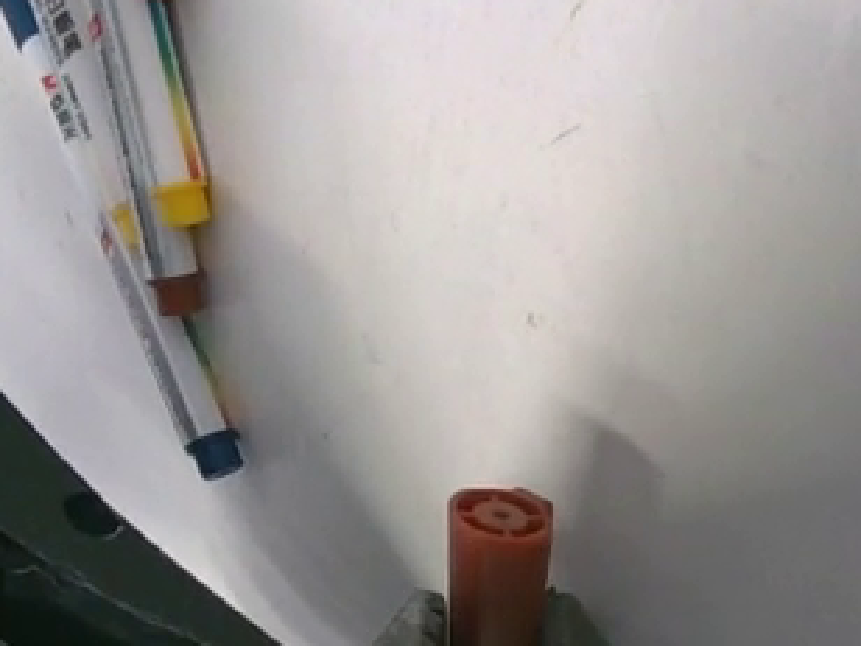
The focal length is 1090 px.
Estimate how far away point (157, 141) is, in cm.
19.1
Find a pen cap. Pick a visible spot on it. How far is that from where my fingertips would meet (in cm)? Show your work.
Where the fingertips would meet: at (497, 615), depth ≈ 14.9 cm
Pen cap: at (498, 527), depth ≈ 12.1 cm
Forward = object depth - fingertip depth = 12.1 - 14.9 = -2.8 cm
Right of the fingertips ≈ 0.0 cm
Down from the fingertips ≈ -1.3 cm
Straight-line distance = √(forward² + right² + down²) = √((-2.8)² + 0.0² + (-1.3)²) = 3.1 cm
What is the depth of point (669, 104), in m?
0.11
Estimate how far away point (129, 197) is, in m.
0.21
